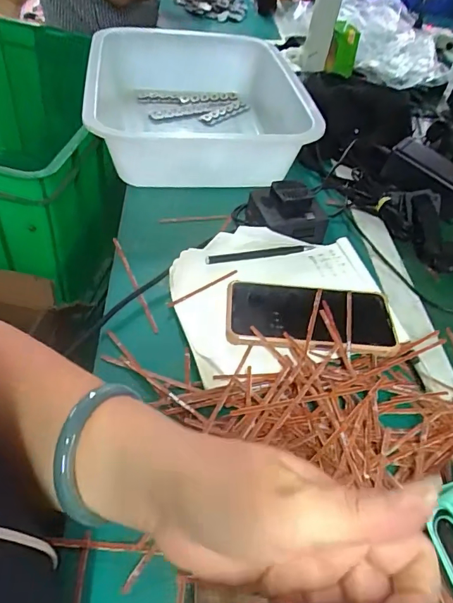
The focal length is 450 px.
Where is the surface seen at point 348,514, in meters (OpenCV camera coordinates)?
(0.045, 0.078, 0.167)

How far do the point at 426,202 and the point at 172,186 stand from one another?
0.328m

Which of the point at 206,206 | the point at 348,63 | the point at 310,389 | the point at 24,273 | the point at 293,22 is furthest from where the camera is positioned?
the point at 293,22

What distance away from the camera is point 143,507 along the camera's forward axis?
209 millimetres

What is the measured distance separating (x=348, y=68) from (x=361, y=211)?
430mm

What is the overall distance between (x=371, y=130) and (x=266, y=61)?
224 mm

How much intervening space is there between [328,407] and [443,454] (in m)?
0.099

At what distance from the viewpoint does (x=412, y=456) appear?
358 mm

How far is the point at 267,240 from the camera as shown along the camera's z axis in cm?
50.8

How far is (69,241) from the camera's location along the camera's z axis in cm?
90.5

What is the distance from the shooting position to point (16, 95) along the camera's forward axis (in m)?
1.254

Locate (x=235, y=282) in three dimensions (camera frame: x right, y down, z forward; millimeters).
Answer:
(10, -19, 472)

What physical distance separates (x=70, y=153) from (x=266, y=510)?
2.202 ft

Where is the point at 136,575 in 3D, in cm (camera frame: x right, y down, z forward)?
(-5.7, 17.4, 28.7)

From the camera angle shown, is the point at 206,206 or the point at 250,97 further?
the point at 250,97

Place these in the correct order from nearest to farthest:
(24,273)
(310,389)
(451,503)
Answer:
(451,503), (310,389), (24,273)

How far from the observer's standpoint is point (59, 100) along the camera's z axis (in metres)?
1.266

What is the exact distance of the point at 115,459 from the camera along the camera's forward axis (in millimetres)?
213

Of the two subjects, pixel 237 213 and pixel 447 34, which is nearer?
pixel 237 213

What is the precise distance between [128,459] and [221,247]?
0.321m

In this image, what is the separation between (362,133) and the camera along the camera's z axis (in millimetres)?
712

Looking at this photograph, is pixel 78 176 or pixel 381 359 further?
pixel 78 176

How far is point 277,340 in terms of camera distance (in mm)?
420
